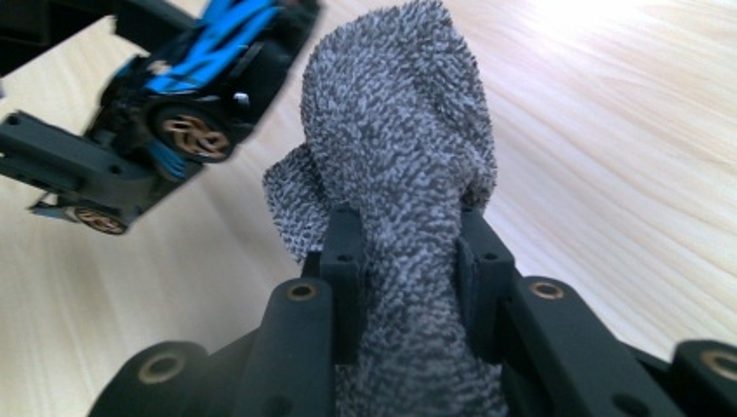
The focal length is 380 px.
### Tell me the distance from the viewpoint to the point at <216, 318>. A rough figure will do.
0.20 meters

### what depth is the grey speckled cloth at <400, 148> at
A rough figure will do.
0.09 meters

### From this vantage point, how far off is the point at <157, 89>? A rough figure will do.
0.09 meters

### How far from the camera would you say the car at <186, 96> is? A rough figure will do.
0.09 meters

